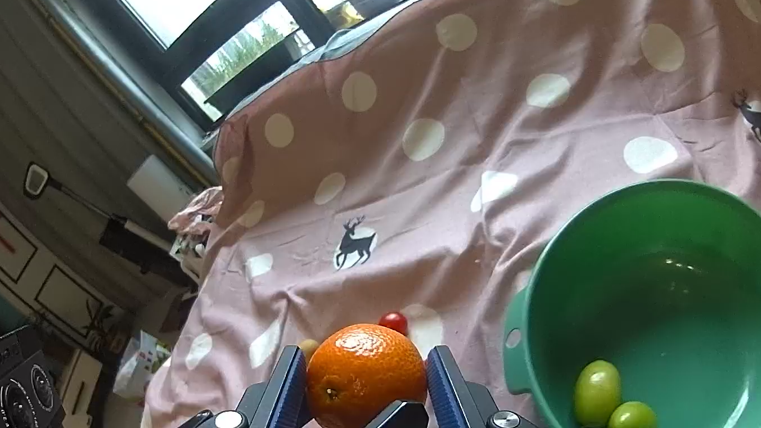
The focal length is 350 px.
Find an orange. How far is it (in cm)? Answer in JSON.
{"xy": [367, 365], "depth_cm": 10.9}
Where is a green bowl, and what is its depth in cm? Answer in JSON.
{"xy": [608, 287], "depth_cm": 22.7}
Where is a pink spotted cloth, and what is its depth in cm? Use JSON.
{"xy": [508, 99], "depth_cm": 42.2}
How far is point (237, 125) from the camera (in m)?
0.666
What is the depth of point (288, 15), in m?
0.994
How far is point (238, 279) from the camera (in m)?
0.589
